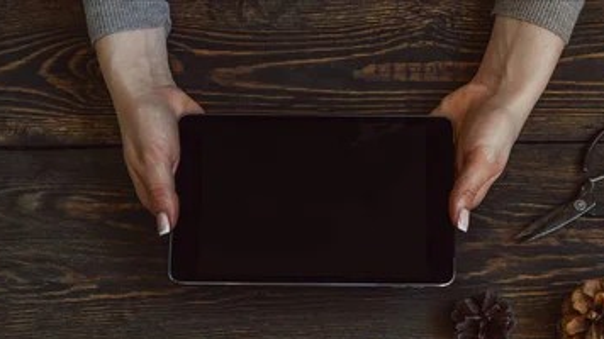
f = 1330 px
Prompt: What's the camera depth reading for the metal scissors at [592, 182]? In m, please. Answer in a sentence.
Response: Its depth is about 1.014 metres.

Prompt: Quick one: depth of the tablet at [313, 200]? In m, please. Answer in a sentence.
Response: Its depth is about 0.978 metres.

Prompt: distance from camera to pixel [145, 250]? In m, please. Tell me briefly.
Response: 1.029 metres.

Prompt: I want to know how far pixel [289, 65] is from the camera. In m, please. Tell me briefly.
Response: Approximately 1.040 metres.

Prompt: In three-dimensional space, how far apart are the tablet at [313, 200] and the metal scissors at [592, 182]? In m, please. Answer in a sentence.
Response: It comes to 0.217 metres.

